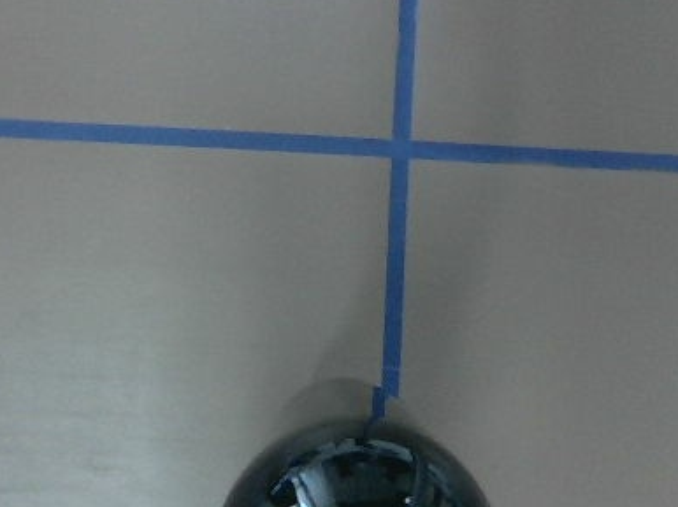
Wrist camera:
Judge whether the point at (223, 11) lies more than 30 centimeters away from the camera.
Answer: Yes.
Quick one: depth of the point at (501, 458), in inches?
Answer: Depth: 17.1 inches.
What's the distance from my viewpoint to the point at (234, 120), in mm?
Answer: Depth: 430 millimeters.
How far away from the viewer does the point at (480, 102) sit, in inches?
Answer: 17.4 inches or so.
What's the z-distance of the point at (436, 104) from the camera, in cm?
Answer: The camera is 44.0 centimeters from the point at (436, 104).
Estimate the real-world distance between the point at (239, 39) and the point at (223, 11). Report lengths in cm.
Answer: ~1.7 centimeters
